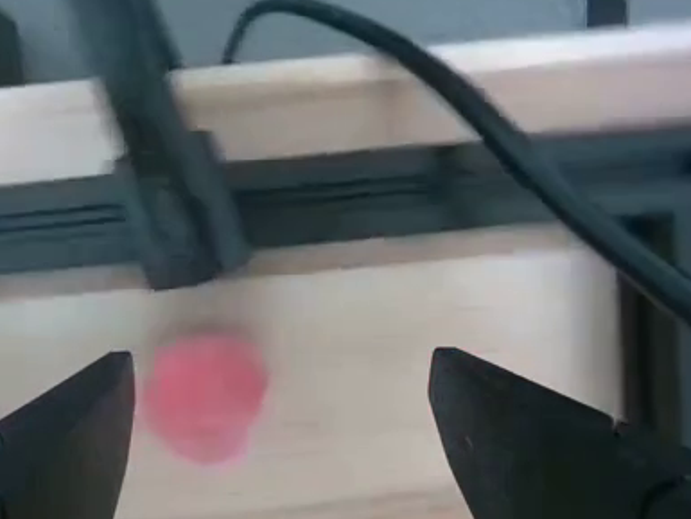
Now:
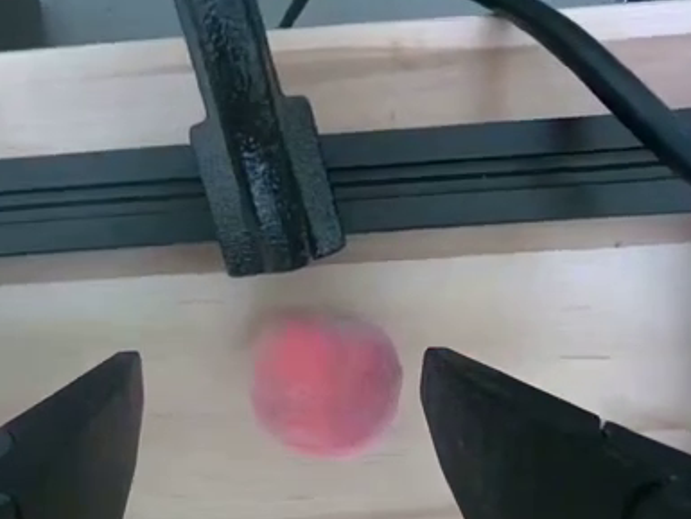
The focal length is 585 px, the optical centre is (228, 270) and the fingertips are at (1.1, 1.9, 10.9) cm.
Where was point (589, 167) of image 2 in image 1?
[471, 185]
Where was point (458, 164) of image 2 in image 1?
[354, 185]
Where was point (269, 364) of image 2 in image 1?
[170, 377]
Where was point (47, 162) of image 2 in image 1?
out of view
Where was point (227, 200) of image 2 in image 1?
[145, 222]
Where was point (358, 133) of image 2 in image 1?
[261, 160]
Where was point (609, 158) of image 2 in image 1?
[488, 176]
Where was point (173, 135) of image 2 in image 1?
[97, 166]
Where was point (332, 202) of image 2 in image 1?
[239, 221]
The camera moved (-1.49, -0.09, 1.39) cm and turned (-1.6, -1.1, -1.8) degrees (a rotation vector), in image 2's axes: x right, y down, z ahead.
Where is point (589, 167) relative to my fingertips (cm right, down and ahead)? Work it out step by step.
Match in image 1: (471, 185)
Lens distortion: small
Without the rotation = (471, 185) rotated by (1.6, 1.1, 1.8) degrees = (488, 175)
Disparity in x = 488 - 589 = -101 px
Pixels from centre = 488 - 228 = 260 px
Depth = (focal length * move right - pixels from centre * move ahead) / disparity = (585 * (-1.49) - 260 * 1.39) / (-101) = (-871.65 - 361.4) / (-101) = -1233.05 / (-101) = 12.2 cm
Right of the camera = (x - centre x) * depth / focal length = (589 - 228) * 12.2 / 585 = 7.5 cm
Down from the camera = (y - centre y) * depth / focal length = (167 - 270) * 12.2 / 585 = -2.1 cm
Offset = (right, down, depth) - fingertips = (7.5, -2.1, 12.2) - (1.1, 1.9, 10.9) = (6.4, -4.0, 1.3) cm
Would closing now pinch that exact spot? no
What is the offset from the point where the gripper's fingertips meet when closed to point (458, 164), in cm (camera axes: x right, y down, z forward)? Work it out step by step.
Match in image 1: (354, 185)
Lens distortion: small
Without the rotation = (354, 185) rotated by (1.6, 1.1, 1.8) degrees = (369, 172)
Disparity in x = 369 - 458 = -89 px
Pixels from centre = 369 - 228 = 141 px
Depth = (focal length * move right - pixels from centre * move ahead) / disparity = (585 * (-1.49) - 141 * 1.39) / (-89) = (-871.65 - 195.99) / (-89) = -1067.64 / (-89) = 12.0 cm
Right of the camera = (x - centre x) * depth / focal length = (458 - 228) * 12.0 / 585 = 4.7 cm
Down from the camera = (y - centre y) * depth / focal length = (164 - 270) * 12.0 / 585 = -2.2 cm
Offset = (right, down, depth) - fingertips = (4.7, -2.2, 12.0) - (1.1, 1.9, 10.9) = (3.6, -4.1, 1.1) cm
Would closing now pinch that exact spot? no
